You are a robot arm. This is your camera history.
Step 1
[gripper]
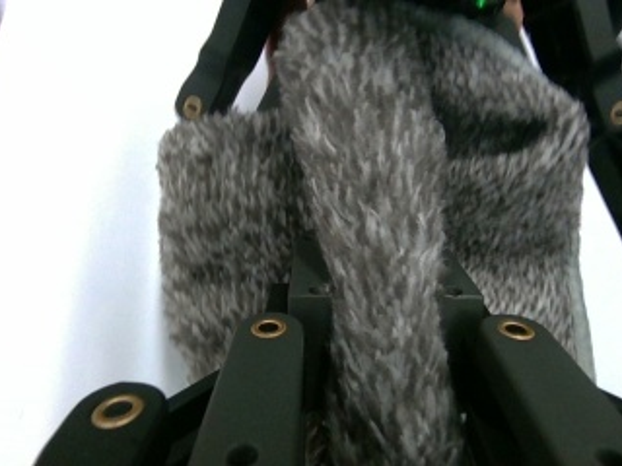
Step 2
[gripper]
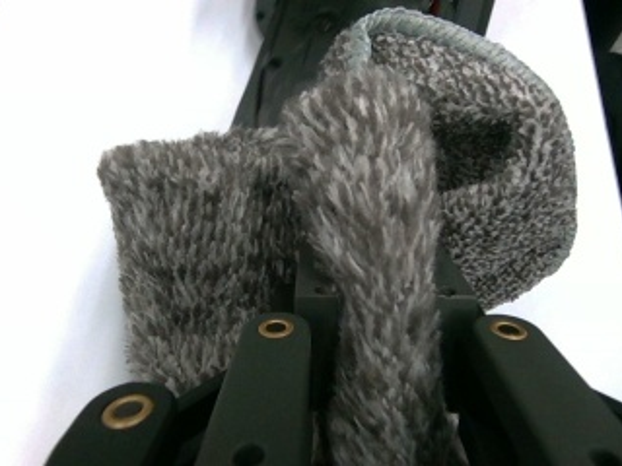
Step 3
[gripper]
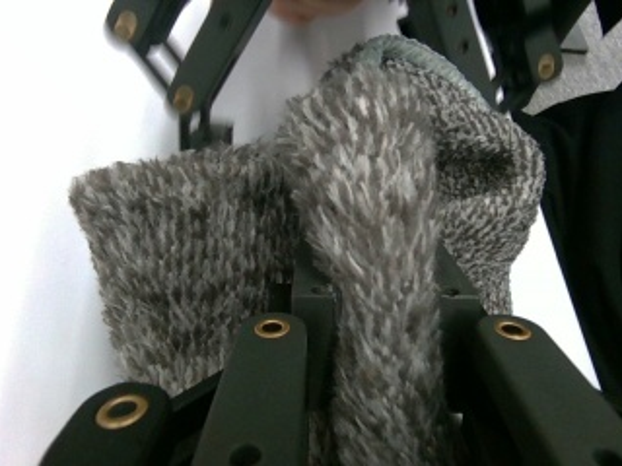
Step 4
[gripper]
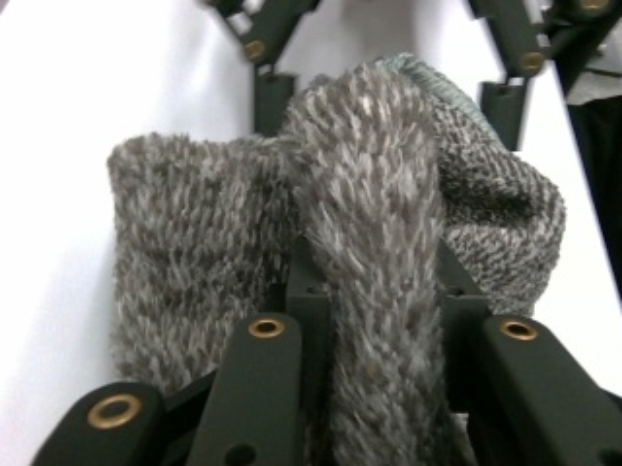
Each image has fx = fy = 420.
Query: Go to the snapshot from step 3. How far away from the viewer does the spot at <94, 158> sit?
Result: 17.6 cm
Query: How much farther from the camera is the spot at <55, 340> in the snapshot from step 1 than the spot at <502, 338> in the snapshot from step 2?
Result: 8.1 cm
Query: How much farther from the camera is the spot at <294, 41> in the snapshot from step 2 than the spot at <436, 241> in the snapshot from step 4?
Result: 9.1 cm
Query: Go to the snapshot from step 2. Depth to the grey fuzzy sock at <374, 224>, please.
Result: 7.3 cm
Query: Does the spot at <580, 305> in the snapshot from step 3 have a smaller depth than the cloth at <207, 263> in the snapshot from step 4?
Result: no
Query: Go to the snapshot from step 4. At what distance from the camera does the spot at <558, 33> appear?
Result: 12.6 cm
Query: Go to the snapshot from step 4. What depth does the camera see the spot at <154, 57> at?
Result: 19.5 cm
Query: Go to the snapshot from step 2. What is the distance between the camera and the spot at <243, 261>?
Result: 9.6 cm
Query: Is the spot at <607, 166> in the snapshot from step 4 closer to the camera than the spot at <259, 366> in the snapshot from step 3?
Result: no
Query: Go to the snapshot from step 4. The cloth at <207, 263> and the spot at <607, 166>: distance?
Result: 31.0 cm
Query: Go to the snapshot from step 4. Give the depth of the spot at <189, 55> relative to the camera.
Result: 19.8 cm
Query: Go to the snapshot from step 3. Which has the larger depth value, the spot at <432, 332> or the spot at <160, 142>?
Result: the spot at <160, 142>
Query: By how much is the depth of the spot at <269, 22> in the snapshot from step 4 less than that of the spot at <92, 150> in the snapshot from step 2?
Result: 2.8 cm
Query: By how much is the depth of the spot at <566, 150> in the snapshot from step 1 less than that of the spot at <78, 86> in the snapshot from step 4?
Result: 9.2 cm
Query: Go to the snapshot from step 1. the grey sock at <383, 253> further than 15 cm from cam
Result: no
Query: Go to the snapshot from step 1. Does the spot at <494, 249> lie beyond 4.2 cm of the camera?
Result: yes
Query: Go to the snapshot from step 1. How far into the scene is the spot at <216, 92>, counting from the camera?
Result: 10.4 cm
